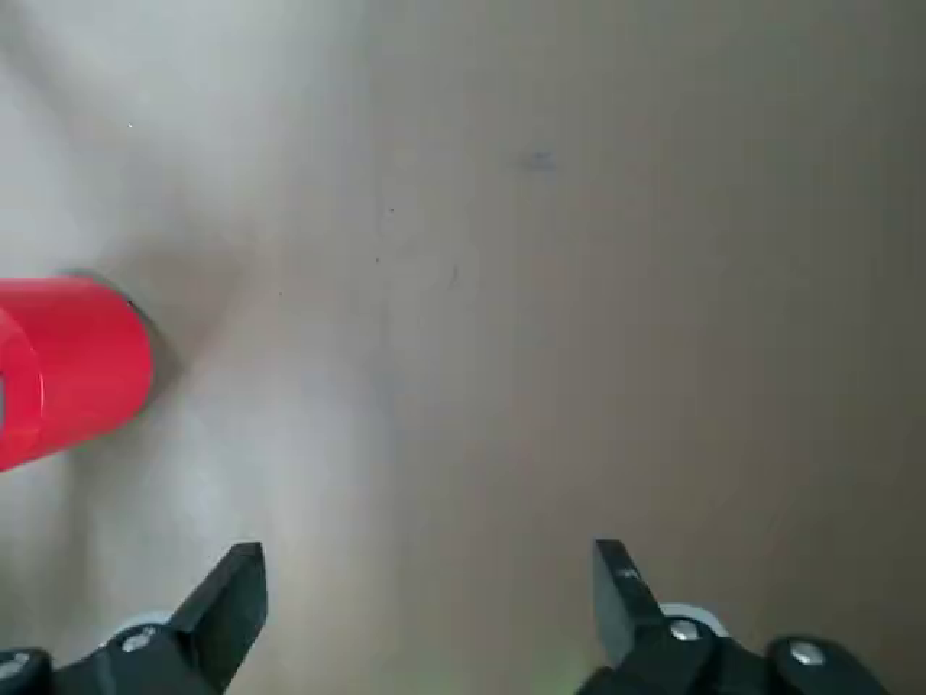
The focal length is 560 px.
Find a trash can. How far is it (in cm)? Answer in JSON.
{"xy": [65, 371], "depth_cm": 50.0}
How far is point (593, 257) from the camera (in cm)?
60.1
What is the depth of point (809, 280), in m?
0.593
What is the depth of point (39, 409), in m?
0.477
